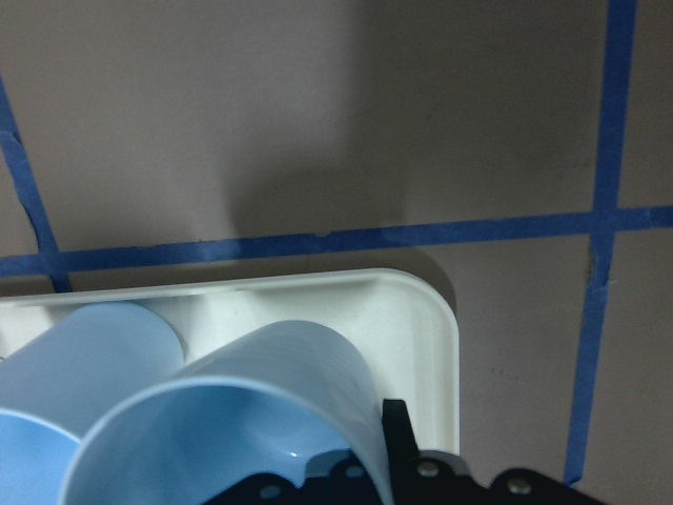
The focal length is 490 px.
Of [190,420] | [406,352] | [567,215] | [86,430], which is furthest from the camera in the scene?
[406,352]

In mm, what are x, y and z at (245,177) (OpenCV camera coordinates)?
(-39, -32, 202)

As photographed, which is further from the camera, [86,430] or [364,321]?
[364,321]

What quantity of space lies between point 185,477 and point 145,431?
0.076 feet

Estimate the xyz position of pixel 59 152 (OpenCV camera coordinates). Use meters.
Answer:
(-0.115, -0.042, 0.200)

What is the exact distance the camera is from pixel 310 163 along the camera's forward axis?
19.9 cm

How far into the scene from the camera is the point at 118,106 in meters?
0.192

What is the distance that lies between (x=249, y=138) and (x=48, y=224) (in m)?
0.099

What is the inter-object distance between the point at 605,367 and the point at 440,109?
0.149m

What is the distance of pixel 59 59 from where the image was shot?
0.186 m

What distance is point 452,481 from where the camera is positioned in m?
0.110

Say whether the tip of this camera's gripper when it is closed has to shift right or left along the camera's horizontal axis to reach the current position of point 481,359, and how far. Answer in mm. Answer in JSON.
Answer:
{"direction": "right", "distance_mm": 56}

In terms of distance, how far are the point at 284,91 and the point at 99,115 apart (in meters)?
0.075

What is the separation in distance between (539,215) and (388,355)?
0.302 ft

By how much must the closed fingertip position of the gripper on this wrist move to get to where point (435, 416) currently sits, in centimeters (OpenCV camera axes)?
(3.6, 2.3, 8.4)

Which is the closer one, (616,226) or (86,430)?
(86,430)

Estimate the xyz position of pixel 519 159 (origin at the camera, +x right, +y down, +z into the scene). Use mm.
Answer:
(73, -38, 196)

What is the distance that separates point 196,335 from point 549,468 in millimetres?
199

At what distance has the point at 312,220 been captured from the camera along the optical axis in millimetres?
209

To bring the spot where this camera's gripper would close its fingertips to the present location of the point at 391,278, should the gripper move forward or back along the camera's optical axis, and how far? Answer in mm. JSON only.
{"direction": "forward", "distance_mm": 51}

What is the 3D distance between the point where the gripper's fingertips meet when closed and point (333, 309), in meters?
0.071

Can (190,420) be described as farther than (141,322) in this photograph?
No

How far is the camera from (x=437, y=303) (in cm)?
21.4

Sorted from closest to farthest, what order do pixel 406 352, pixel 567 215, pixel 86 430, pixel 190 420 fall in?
1. pixel 86 430
2. pixel 190 420
3. pixel 567 215
4. pixel 406 352

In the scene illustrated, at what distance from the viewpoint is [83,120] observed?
0.194 m

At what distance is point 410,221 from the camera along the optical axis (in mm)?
208

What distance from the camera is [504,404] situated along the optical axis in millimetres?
245
